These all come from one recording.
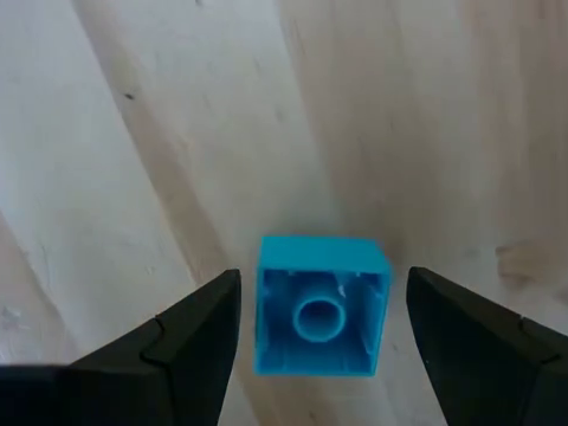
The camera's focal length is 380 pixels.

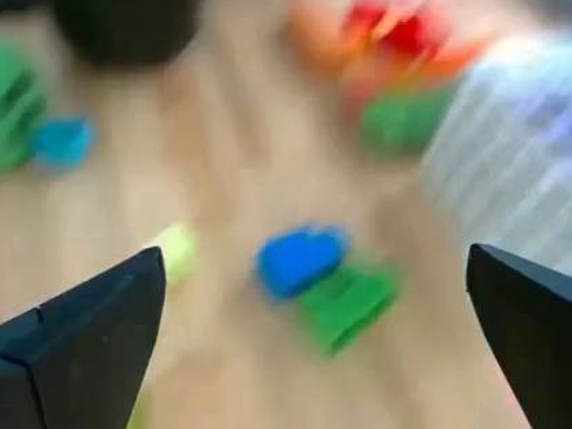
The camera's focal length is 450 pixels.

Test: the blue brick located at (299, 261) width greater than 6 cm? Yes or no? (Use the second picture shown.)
No
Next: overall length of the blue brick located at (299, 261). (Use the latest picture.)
6.4 cm
